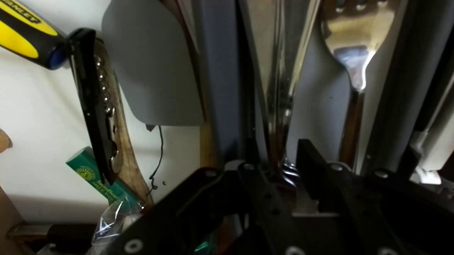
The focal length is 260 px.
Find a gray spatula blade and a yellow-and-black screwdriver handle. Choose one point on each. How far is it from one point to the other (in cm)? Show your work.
Gray spatula blade: at (142, 31), depth: about 15.8 cm
Yellow-and-black screwdriver handle: at (30, 38), depth: about 15.9 cm
Difference across the image: about 6.9 cm
Depth difference = 15.9 - 15.8 = 0.1 cm
Distance = sqrt(difference across the image^2 + depth difference^2) = sqrt(6.9^2 + 0.1^2) = 6.9 cm
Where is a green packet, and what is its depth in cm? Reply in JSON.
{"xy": [81, 162], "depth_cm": 22.6}
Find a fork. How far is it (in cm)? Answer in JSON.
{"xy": [356, 20], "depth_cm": 14.1}
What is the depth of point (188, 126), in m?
0.208
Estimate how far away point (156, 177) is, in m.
0.247
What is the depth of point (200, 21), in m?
0.117
